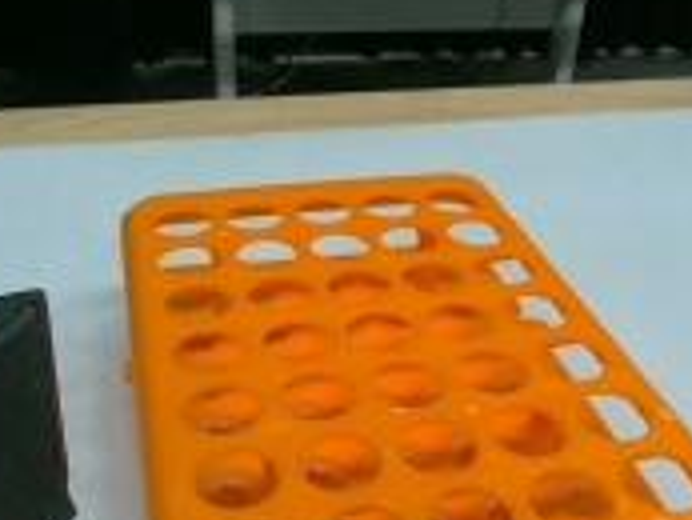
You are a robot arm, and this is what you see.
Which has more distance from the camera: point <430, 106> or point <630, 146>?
Point <430, 106> lies farther out.
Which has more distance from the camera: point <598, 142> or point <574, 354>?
Point <598, 142> lies farther out.
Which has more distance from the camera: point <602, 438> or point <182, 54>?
Point <182, 54> lies farther out.
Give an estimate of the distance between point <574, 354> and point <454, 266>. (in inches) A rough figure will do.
It's about 2 in.
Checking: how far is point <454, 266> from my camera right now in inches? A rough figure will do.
Point <454, 266> sits about 10 in away.
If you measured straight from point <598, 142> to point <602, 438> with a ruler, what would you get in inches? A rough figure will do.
My estimate is 12 in.
